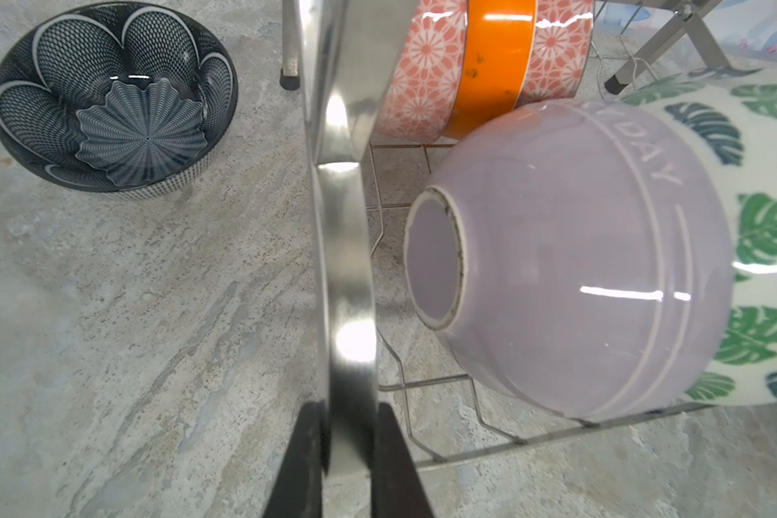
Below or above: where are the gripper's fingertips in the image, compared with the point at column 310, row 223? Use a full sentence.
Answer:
The gripper's fingertips appear below the point at column 310, row 223 in the image.
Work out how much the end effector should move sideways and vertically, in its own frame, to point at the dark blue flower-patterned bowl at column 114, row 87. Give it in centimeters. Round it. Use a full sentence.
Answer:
In gripper coordinates, pointing the fingers straight at the dark blue flower-patterned bowl at column 114, row 87 calls for a shift of 15 cm left and 5 cm up.
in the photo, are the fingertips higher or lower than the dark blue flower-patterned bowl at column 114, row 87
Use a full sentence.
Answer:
The fingertips are lower in the photo.
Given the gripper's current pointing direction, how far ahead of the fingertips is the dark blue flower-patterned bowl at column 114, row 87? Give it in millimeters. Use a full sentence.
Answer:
The gripper's remaining advance to be level with the dark blue flower-patterned bowl at column 114, row 87 is 180 mm.
